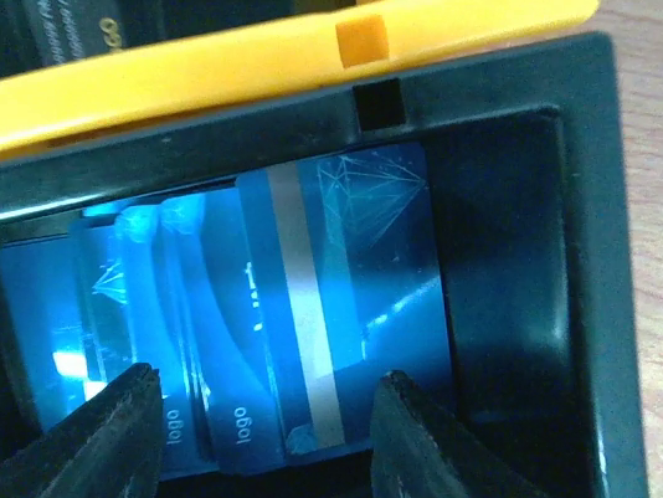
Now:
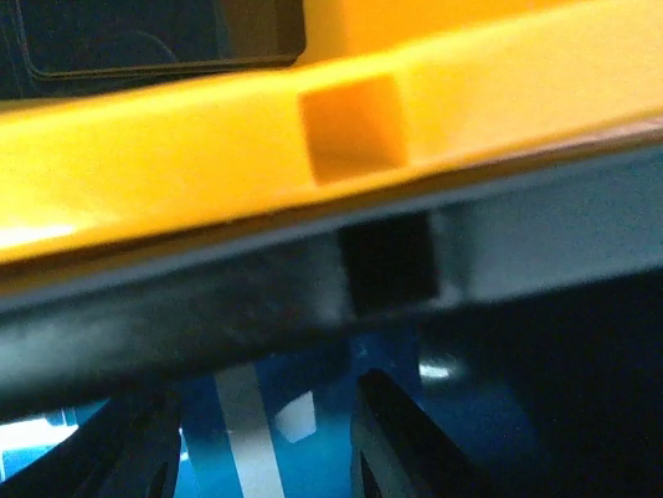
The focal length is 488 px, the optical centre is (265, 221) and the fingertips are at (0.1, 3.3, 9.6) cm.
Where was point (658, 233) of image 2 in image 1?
[534, 93]
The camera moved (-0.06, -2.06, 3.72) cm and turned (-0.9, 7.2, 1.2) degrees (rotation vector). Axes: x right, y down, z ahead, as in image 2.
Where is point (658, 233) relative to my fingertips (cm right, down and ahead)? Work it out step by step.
Same point in image 1: (534, 93)
Lens distortion: small
Corrected for the turn = (534, 93) rotated by (0.9, -7.2, -1.2) degrees = (457, 88)
Parallax in x = 457 - 658 = -201 px
Pixels from centre = 457 - 265 = 192 px
Depth = (focal length * move right - pixels from centre * move ahead) / parallax = (488 * (-0.06) - 192 * 3.72) / (-201) = (-29.28 - 714.24) / (-201) = -743.52 / (-201) = 3.7 cm
Right of the camera = (x - centre x) * depth / focal length = (658 - 265) * 3.7 / 488 = 3.0 cm
Down from the camera = (y - centre y) * depth / focal length = (233 - 221) * 3.7 / 488 = 0.1 cm
From the fingertips = (right, down, depth) - fingertips = (3.0, 0.1, 3.7) - (0.1, 3.3, 9.6) = (2.9, -3.2, -5.9) cm
Between the fingers? no
